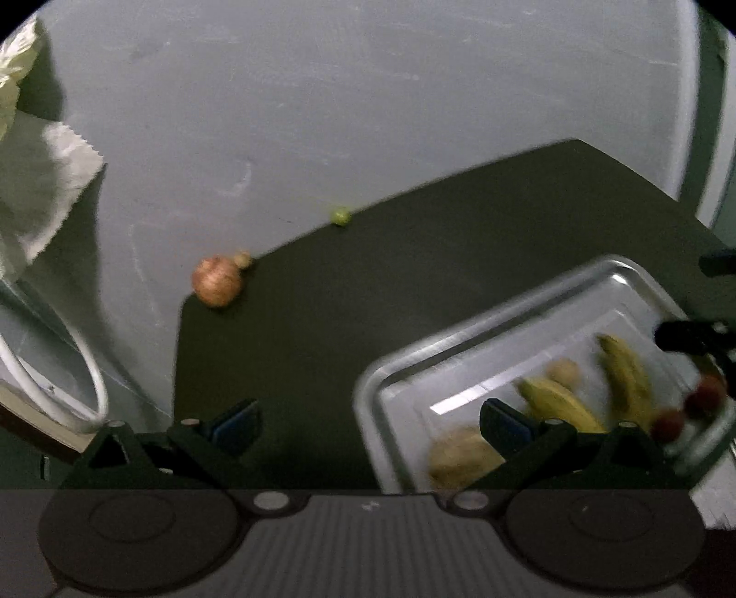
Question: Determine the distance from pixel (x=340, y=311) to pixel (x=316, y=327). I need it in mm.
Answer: ~30 mm

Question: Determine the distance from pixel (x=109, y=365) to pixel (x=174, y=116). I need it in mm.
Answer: ~459 mm

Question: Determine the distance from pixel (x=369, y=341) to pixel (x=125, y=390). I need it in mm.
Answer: ~545 mm

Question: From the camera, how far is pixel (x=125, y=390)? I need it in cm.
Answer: ~53.5 cm

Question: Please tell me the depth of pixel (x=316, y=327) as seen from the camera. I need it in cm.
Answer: ~35.3 cm

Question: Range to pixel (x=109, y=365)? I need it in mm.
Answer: ~486 mm

